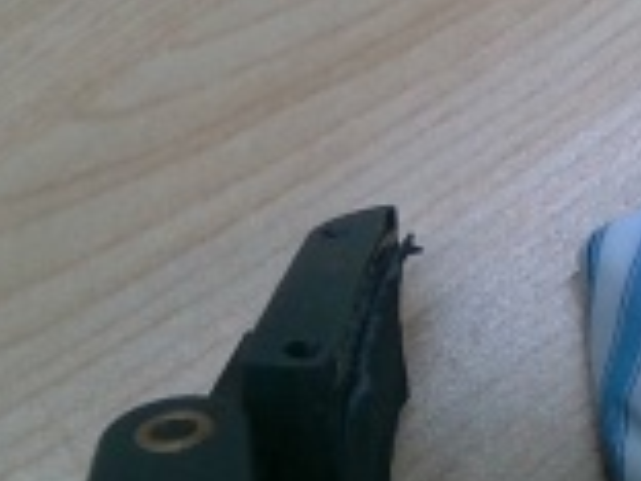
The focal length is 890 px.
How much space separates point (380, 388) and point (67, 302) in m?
0.05

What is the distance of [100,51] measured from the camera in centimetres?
13.2

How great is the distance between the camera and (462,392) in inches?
4.35

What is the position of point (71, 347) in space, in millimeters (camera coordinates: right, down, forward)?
(-31, 13, 120)

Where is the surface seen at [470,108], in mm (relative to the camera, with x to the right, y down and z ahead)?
(21, -18, 121)

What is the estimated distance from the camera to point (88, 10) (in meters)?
0.13

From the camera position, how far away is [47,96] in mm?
131

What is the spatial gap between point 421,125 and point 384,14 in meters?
0.02

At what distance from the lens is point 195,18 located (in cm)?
13.2

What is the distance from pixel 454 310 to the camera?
11.4 centimetres

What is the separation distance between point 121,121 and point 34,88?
0.01 m

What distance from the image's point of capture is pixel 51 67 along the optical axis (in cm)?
13.3

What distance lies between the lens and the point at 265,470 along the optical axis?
7.3 cm

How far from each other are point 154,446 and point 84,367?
5.3 cm

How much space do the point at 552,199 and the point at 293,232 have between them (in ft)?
0.11

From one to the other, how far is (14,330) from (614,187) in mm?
80

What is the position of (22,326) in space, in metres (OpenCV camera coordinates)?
(-0.037, 0.011, 0.122)

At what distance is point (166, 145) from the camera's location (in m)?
0.13
